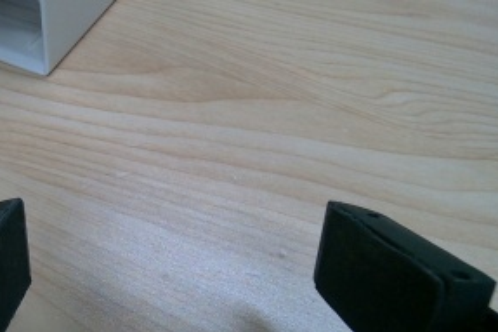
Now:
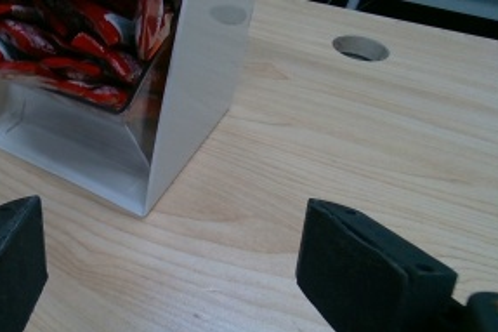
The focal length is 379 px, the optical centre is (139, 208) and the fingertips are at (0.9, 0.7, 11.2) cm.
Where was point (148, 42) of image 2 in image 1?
out of view
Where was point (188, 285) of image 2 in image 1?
[100, 143]
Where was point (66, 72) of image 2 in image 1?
out of view
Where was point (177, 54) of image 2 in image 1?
out of view
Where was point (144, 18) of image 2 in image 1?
out of view
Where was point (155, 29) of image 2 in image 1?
out of view
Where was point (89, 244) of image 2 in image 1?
out of view
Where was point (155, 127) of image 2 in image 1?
out of view
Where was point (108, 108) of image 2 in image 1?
out of view
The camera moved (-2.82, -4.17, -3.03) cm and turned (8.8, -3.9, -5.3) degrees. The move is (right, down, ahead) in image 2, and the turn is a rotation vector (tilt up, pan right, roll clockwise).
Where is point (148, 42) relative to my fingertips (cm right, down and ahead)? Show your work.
Match in image 1: out of view, so can't triangulate
Depth by eye ≈ 14.3 cm
Right of the camera = (x - centre x) × depth / focal length = (148 - 139) × 14.3 / 379 = 0.3 cm
Down from the camera = (y - centre y) × depth / focal length = (42 - 208) × 14.3 / 379 = -6.3 cm
From the fingertips = (right, down, depth) - fingertips = (0.3, -6.3, 14.3) - (0.9, 0.7, 11.2) = (-0.6, -7.0, 3.1) cm
Between the fingers? no
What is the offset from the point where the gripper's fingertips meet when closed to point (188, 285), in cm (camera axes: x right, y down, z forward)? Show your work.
Match in image 1: (100, 143)
Lens distortion: small
Corrected for the turn = (100, 143) rotated by (-8.8, 3.9, 5.3) degrees = (130, 200)
Disparity in y = 200 - 285 = -85 px
Pixels from centre = 200 - 208 = -8 px
Depth = (focal length × move down - pixels from centre × move ahead) / disparity = (379 × (-4.17) - (-8) × (-3.03)) / (-85) = (-1580.43 - 24.24) / (-85) = -1604.67 / (-85) = 18.9 cm
Right of the camera = (x - centre x) × depth / focal length = (188 - 139) × 18.9 / 379 = 2.4 cm
Down from the camera = (y - centre y) × depth / focal length = (285 - 208) × 18.9 / 379 = 3.8 cm
From the fingertips = (right, down, depth) - fingertips = (2.4, 3.8, 18.9) - (0.9, 0.7, 11.2) = (1.5, 3.1, 7.7) cm
Between the fingers? no
